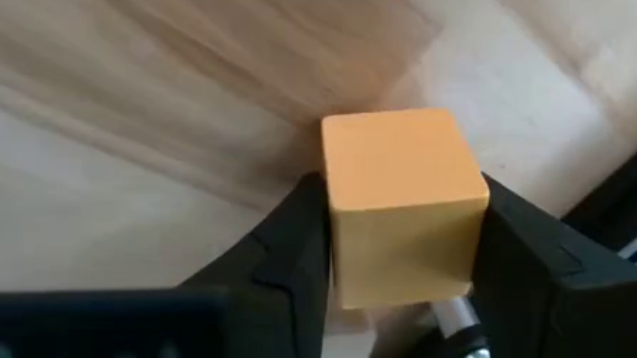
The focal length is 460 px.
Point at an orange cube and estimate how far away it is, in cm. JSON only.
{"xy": [402, 198], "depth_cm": 8.8}
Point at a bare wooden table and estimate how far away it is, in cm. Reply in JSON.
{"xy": [100, 26], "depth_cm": 8.4}
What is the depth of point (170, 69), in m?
0.092
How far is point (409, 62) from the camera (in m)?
0.106
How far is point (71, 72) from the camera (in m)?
0.087
